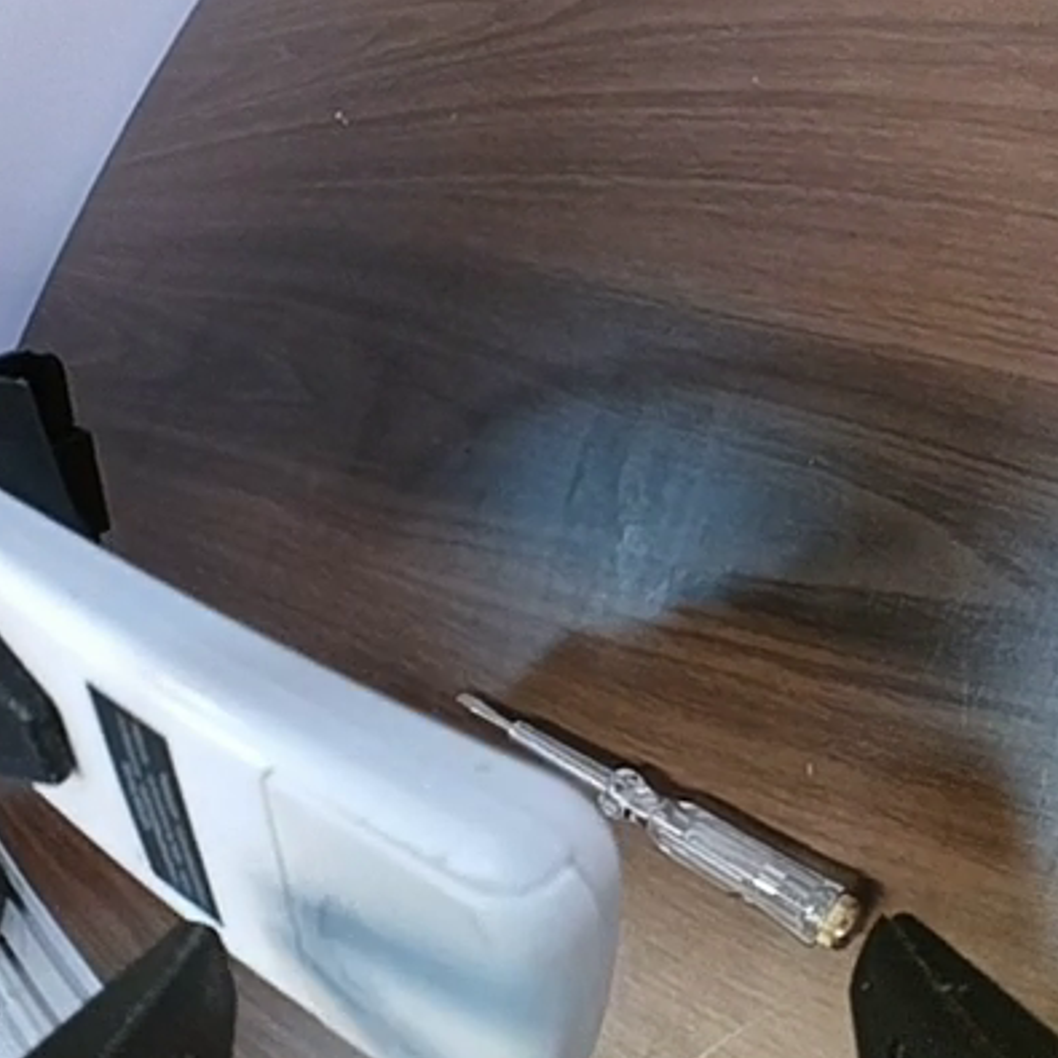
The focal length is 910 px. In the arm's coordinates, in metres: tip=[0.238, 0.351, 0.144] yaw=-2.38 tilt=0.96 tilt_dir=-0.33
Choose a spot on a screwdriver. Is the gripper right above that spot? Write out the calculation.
Screwdriver: at (804, 898)
Spot straight below the gripper: (544, 979)
Error right in the image ~ -0.009 m (as if seen from straight overhead; perspective puts the point's pixel right of the landing spot)
Error up in the image ~ 0.002 m
Image right, in the arm's axes = (cos(yaw), sin(yaw)) = (cos(-2.38), sin(-2.38)) = (-0.724, -0.690)
Image up, in the arm's axes = (-sin(yaw), cos(yaw)) = (0.690, -0.724)
Move = error right * image right + error up * image up = -0.009 * (-0.724, -0.690) + 0.002 * (0.690, -0.724) = (0.008, 0.005) m
Target = tip + move = (0.238, 0.351) + (0.008, 0.005) = (0.246, 0.356) m
Distance to move = sqrt(0.008**2 + 0.005**2) = 0.009 m
Lined up (within 0.02 m)? 0.009 < 0.02, so yes
